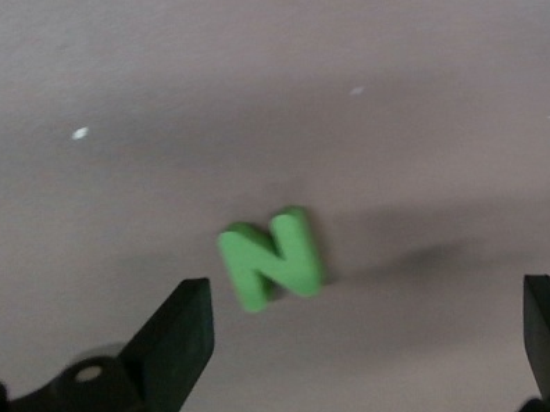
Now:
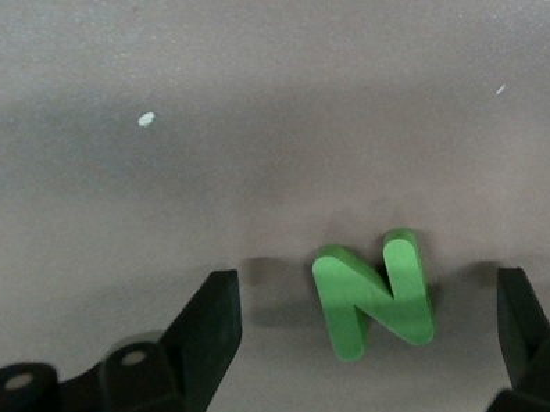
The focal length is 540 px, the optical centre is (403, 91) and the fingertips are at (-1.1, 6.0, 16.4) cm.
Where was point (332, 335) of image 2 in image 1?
[239, 293]
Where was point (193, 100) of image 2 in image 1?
[119, 115]
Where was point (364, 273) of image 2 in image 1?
[260, 243]
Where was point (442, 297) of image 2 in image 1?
[329, 257]
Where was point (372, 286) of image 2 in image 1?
[267, 252]
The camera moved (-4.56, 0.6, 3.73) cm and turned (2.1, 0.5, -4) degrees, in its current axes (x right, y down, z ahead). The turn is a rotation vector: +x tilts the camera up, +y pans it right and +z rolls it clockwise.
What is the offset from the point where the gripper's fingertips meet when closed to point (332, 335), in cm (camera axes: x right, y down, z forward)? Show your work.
In image 1: (239, 293)
Lens distortion: small
Without the rotation = (239, 293) rotated by (-2.1, -0.5, 4) degrees = (217, 304)
Parallax in x = 217 − 332 = -115 px
Pixels from centre = 217 − 403 = -186 px
Depth = (focal length × move right − pixels from centre × move ahead) / parallax = (540 × (-4.56) − (-186) × 3.73) / (-115) = (-2462.4 − (-693.78)) / (-115) = -1768.62 / (-115) = 15.4 cm
Right of the camera = (x − centre x) × depth / focal length = (332 − 403) × 15.4 / 540 = -2.0 cm
Down from the camera = (y − centre y) × depth / focal length = (335 − 91) × 15.4 / 540 = 7.0 cm
Offset = (right, down, depth) − fingertips = (-2.0, 7.0, 15.4) − (-1.1, 6.0, 16.4) = (-0.9, 1.0, -1.0) cm
Would closing now pinch that exact spot? yes
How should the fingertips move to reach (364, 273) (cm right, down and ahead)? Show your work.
In image 1: (260, 243)
Lens distortion: small
Without the rotation = (260, 243) rotated by (-2.1, -0.5, 4) degrees = (242, 254)
Parallax in x = 242 − 364 = -122 px
Pixels from centre = 242 − 403 = -161 px
Depth = (focal length × move right − pixels from centre × move ahead) / parallax = (540 × (-4.56) − (-161) × 3.73) / (-122) = (-2462.4 − (-600.53)) / (-122) = -1861.87 / (-122) = 15.3 cm
Right of the camera = (x − centre x) × depth / focal length = (364 − 403) × 15.3 / 540 = -1.1 cm
Down from the camera = (y − centre y) × depth / focal length = (273 − 91) × 15.3 / 540 = 5.2 cm
Offset = (right, down, depth) − fingertips = (-1.1, 5.2, 15.3) − (-1.1, 6.0, 16.4) = (0.0, -0.8, -1.1) cm
Would closing now pinch that exact spot? yes
